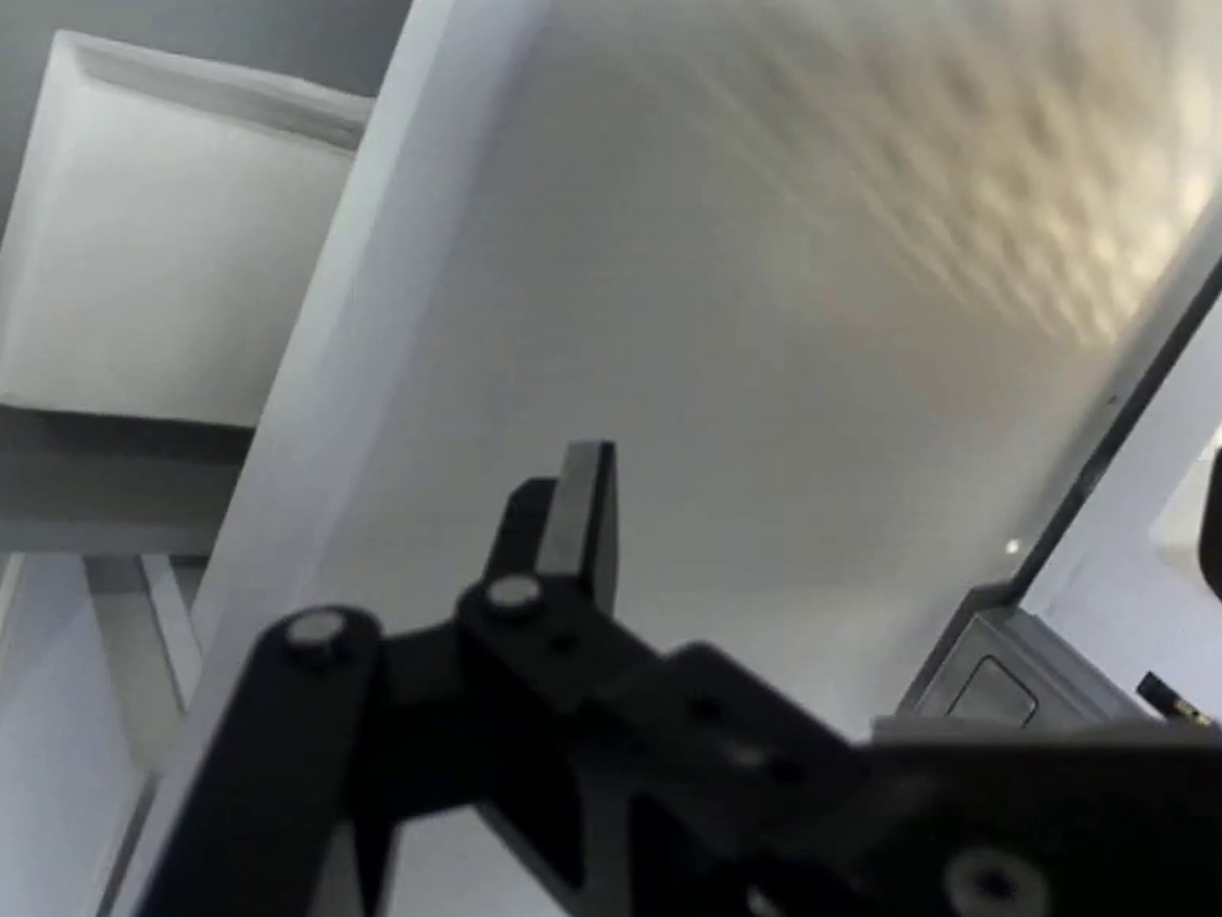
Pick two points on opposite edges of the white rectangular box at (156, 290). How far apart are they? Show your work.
True size ≈ 12.3 cm
Edge pixels: (124, 416), (215, 62)
Size in pixels = √((215 − 124)² + (416 − 62)²) = 366 px
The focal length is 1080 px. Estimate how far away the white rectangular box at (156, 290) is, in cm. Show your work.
Distance from the camera = focal length × true size ÷ size in pixels = 1080 × 12.3 ÷ 366 = 36.3 cm
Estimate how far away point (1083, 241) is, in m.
0.359
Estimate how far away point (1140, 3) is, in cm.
31.6
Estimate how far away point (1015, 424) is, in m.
0.394
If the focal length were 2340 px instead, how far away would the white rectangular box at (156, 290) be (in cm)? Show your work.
Distance from the camera = focal length × true size ÷ size in pixels = 2340 × 12.3 ÷ 366 = 78.6 cm
